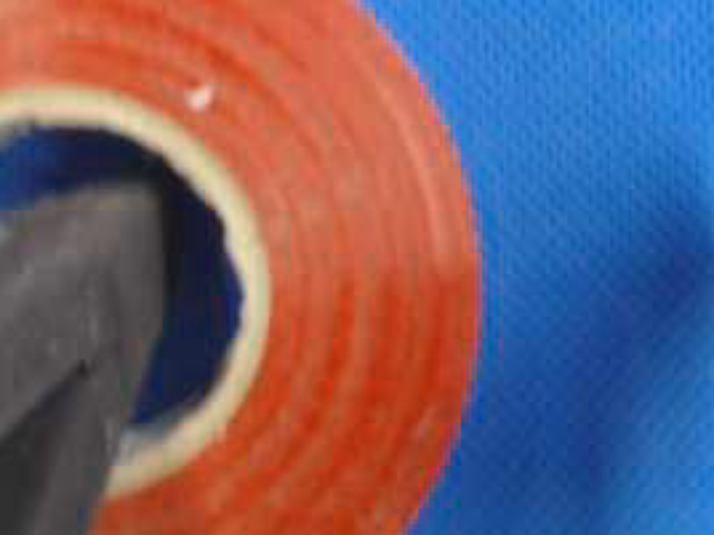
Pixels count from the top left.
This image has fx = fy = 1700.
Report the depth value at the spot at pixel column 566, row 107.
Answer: around 17.7cm
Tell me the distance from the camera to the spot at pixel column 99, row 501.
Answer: around 15.1cm
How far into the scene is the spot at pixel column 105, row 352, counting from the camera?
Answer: around 14.8cm
